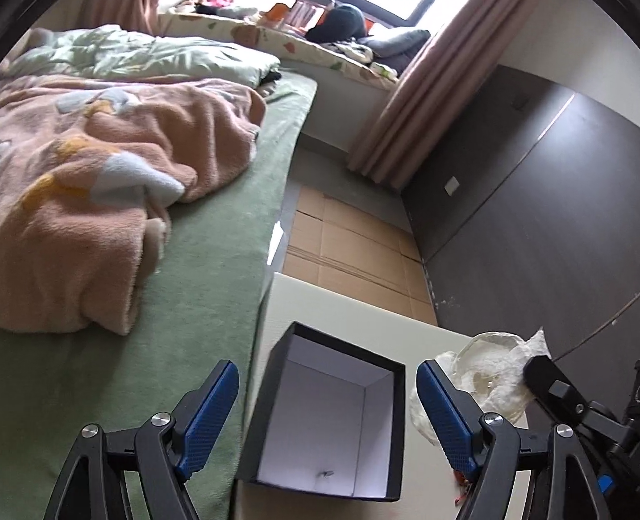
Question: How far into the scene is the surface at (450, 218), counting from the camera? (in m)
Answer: 1.218 meters

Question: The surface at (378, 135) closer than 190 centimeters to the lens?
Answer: yes

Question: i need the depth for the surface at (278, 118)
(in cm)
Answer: 62.3 centimeters

